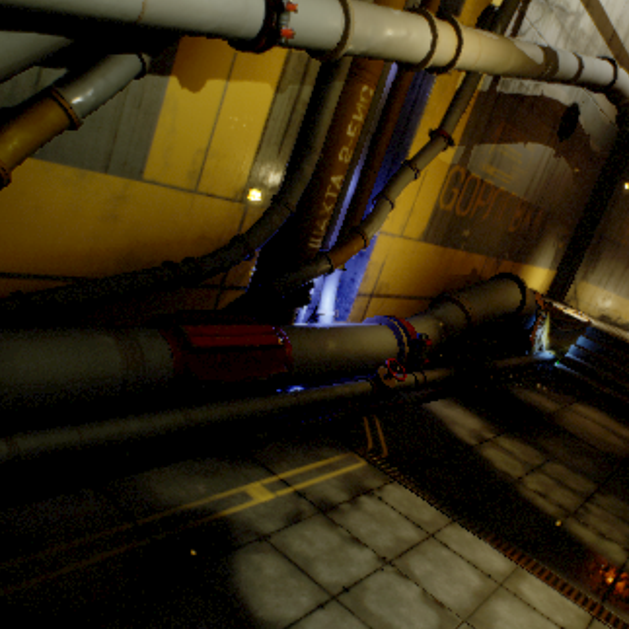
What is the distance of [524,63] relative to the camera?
8315 mm

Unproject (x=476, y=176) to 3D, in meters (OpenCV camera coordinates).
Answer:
(3.03, -2.54, 11.23)

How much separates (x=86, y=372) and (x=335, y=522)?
240cm

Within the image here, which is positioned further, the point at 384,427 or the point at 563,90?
the point at 563,90

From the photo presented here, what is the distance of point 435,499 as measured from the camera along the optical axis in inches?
246

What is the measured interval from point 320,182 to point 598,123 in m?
10.1

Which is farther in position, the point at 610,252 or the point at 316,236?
the point at 610,252

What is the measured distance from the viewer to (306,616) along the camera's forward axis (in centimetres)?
420

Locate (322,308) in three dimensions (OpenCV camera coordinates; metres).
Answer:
(0.18, -0.08, 9.51)

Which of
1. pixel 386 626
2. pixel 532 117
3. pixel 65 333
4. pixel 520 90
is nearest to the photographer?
pixel 386 626

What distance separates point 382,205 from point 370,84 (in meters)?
1.62

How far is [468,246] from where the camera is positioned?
40.1 feet

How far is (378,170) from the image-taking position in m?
9.10

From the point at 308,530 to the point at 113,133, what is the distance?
392 centimetres

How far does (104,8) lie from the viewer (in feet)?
14.0

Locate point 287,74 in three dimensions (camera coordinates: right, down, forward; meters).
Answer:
(-0.24, -2.65, 7.10)

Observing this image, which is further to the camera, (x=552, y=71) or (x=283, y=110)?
(x=552, y=71)

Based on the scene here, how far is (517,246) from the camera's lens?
14089 millimetres

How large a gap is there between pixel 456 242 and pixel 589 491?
554 cm

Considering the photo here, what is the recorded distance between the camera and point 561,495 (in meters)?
7.37

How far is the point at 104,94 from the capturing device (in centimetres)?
502

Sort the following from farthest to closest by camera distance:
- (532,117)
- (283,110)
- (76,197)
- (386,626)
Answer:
1. (532,117)
2. (283,110)
3. (76,197)
4. (386,626)

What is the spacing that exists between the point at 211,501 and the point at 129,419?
3.14 feet
